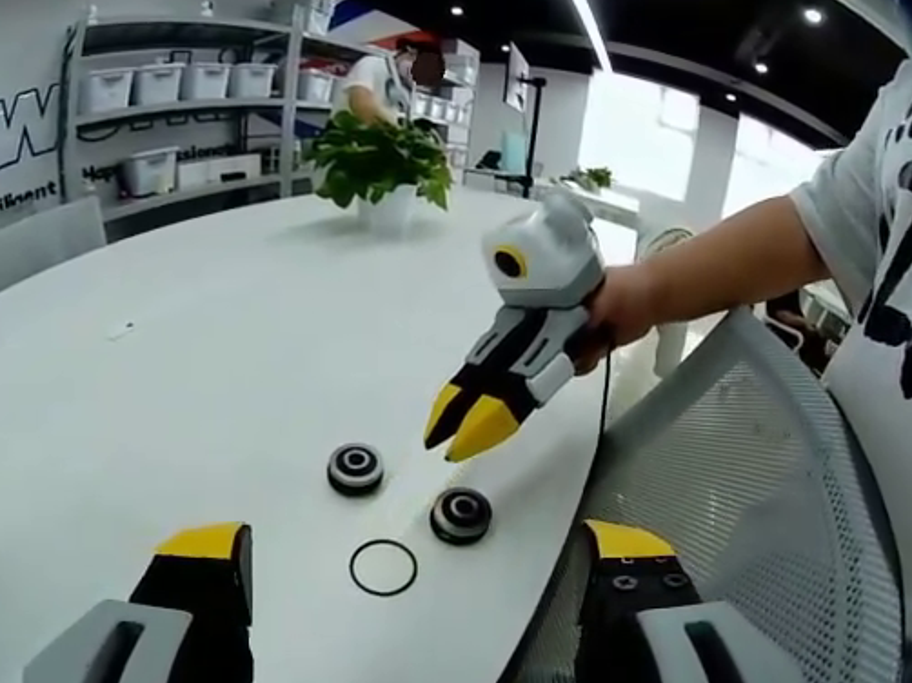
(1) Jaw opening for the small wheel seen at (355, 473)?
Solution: 42 mm
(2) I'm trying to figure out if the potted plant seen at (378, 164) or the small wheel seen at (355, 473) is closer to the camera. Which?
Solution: the small wheel
